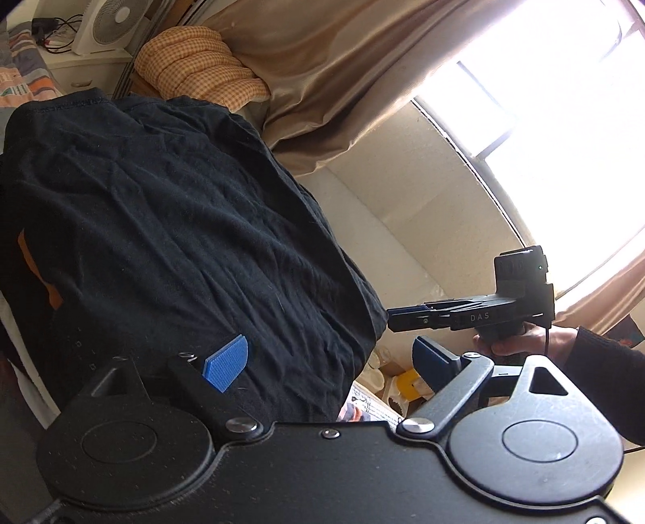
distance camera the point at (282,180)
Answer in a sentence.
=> The camera sees the point at (282,180) at a depth of 27.1 cm.
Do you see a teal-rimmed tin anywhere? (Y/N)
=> N.
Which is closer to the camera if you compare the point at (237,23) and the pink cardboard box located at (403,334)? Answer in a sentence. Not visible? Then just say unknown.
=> unknown
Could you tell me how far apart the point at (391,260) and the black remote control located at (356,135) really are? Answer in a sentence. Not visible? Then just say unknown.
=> unknown
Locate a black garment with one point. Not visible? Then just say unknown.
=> (182,222)
